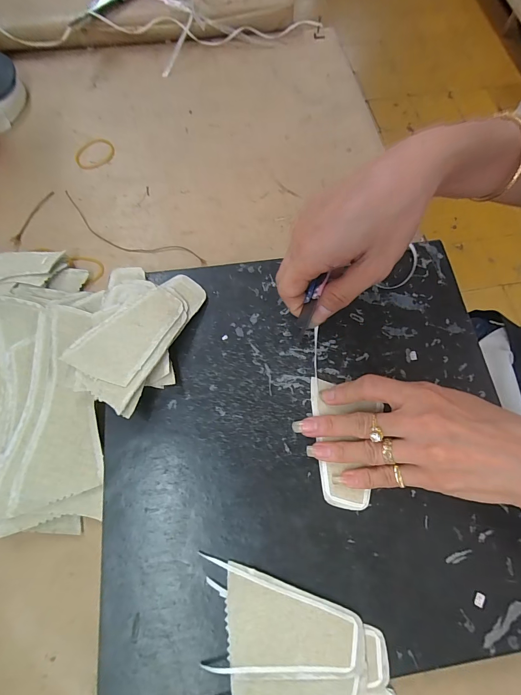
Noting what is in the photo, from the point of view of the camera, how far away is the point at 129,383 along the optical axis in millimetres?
232

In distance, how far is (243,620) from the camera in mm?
205

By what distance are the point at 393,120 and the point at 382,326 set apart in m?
1.536

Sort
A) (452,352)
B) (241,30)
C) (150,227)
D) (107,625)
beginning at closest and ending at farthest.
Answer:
1. (107,625)
2. (452,352)
3. (150,227)
4. (241,30)

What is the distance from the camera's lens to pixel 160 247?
32.4cm

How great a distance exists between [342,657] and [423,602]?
0.063 metres

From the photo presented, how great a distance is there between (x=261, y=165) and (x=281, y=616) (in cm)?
40.5

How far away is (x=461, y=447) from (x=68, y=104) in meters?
0.526

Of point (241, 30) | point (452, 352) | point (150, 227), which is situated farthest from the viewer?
point (241, 30)

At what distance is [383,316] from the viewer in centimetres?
28.0

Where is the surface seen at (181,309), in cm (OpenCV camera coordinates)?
(-6.3, -3.0, 26.0)

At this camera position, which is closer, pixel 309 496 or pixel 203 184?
pixel 309 496

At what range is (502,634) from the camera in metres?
0.210

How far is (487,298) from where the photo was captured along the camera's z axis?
111.8 cm

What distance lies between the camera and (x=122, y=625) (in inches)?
8.10

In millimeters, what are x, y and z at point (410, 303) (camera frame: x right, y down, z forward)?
(130, -39, 284)

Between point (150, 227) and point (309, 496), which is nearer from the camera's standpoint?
point (309, 496)

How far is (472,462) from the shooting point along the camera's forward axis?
0.644ft

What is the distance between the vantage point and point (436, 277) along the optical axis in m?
0.293

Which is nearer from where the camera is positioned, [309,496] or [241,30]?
[309,496]

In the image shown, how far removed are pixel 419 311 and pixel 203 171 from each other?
10.55 inches

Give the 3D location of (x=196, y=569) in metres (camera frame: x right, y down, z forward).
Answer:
(-0.043, 0.148, 0.218)

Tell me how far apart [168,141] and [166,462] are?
0.349m
